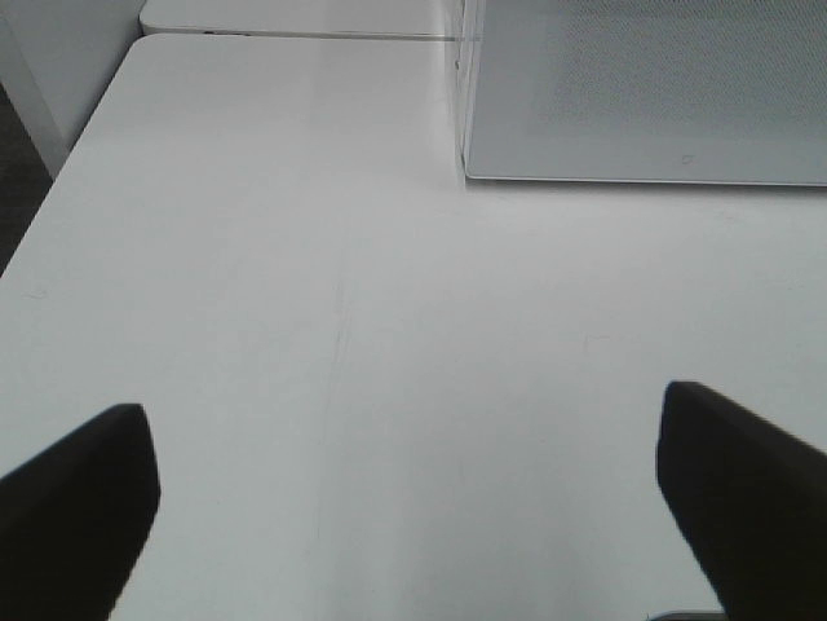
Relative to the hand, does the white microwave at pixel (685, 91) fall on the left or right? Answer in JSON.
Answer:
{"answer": "right"}
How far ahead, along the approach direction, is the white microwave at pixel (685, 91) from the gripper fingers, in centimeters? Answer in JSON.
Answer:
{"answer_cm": 38.4}
